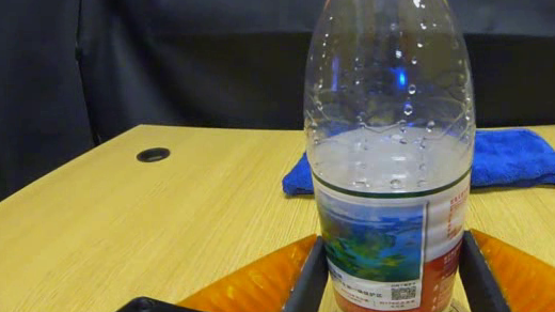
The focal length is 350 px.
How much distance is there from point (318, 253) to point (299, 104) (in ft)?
1.431

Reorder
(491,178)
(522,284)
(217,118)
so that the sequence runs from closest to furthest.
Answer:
1. (522,284)
2. (491,178)
3. (217,118)

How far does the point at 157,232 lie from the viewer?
30.7 centimetres

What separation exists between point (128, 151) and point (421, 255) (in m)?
0.501

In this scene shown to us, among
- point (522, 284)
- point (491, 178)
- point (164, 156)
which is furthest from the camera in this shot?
point (164, 156)

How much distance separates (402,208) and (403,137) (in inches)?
1.00

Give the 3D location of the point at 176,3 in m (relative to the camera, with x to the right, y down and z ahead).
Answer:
(-0.205, -0.291, 0.550)

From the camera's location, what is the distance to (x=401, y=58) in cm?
8.5

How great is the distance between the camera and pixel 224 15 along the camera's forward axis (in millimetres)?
524

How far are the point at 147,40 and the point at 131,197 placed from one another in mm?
379

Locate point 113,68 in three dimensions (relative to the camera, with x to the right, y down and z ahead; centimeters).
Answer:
(-37.4, -18.6, 66.8)

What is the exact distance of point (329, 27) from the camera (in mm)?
96

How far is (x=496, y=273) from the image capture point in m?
0.094

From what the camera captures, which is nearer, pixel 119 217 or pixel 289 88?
pixel 119 217

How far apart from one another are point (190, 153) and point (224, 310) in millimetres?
410

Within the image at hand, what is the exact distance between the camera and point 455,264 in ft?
0.381

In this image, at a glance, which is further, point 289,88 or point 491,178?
point 289,88

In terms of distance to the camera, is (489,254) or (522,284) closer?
(522,284)

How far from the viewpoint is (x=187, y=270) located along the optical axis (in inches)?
10.00

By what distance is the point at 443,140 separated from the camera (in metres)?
0.090

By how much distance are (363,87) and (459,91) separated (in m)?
0.029

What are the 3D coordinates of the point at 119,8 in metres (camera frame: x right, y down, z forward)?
(-0.364, -0.313, 0.606)

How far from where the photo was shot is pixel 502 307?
75 millimetres
